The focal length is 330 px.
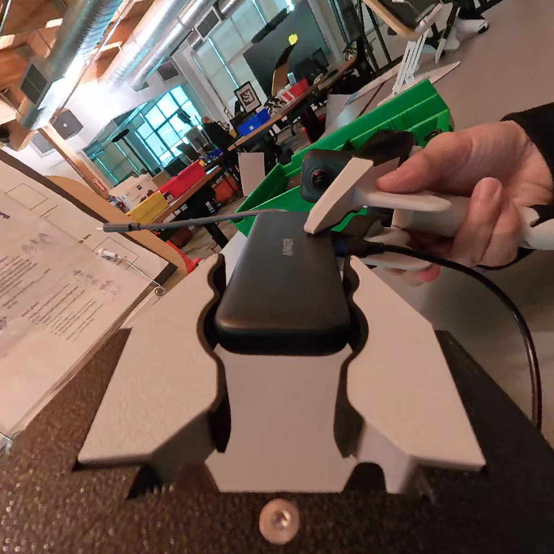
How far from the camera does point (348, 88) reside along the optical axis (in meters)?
4.59

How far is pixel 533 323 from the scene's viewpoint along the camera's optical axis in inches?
8.53

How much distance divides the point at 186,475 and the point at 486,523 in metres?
0.05

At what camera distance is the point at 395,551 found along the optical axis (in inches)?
1.76

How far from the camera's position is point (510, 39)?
810 millimetres

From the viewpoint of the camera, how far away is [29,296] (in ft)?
1.19

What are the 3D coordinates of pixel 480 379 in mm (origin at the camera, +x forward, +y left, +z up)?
(76, -48, -24)

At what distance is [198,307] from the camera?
101mm

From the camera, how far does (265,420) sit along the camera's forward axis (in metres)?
0.29

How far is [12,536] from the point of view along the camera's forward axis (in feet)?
0.17

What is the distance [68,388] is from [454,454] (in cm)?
8.2

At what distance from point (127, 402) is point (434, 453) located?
0.06 meters

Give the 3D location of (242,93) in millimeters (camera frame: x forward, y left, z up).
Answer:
(4275, 422, 2278)

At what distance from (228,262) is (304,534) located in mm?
666

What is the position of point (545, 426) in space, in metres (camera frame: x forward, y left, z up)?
(0.168, -0.141, -0.079)

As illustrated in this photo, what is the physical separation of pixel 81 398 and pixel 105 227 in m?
0.24

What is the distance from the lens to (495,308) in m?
0.24

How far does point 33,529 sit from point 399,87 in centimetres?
115.5
